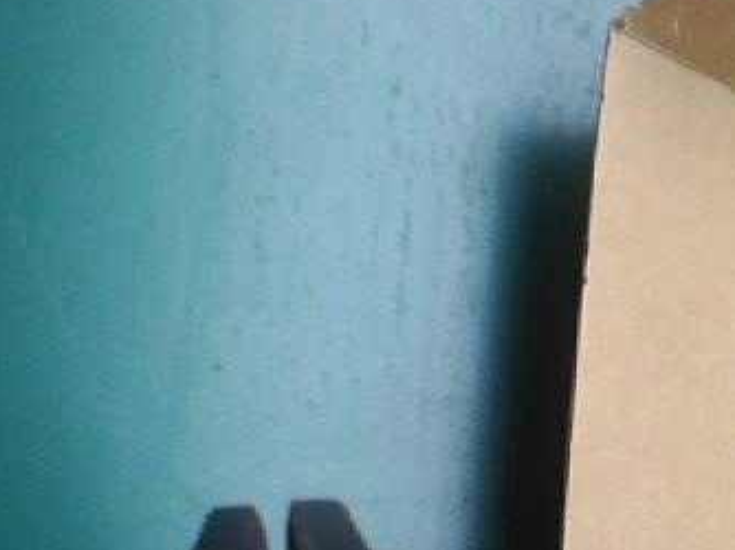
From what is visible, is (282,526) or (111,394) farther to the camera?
(111,394)

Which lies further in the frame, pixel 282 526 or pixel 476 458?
pixel 476 458

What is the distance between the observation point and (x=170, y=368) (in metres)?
0.339

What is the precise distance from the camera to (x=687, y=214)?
1.301 feet

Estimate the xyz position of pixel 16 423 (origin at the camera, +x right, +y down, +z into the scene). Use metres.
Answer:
(-0.107, 0.045, 0.324)

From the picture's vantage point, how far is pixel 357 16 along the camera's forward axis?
38.2 centimetres

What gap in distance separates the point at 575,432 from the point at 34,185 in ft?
0.636

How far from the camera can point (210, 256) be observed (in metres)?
0.350

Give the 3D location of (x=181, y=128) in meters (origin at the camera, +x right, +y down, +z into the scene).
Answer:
(-0.061, -0.049, 0.357)

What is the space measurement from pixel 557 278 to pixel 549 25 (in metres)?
0.093

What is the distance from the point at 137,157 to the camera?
35.1 centimetres

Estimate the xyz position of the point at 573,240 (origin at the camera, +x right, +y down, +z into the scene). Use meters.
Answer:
(0.070, -0.012, 0.384)

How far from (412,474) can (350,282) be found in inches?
2.57

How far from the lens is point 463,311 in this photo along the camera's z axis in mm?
368

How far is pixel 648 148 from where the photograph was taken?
0.397m

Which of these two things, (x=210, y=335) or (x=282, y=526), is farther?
(x=210, y=335)

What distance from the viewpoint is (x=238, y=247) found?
0.353 m

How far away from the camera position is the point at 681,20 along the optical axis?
36.7cm

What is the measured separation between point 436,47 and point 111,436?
17.5 cm

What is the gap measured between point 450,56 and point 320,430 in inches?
5.50

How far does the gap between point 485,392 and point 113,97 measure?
15.7 cm
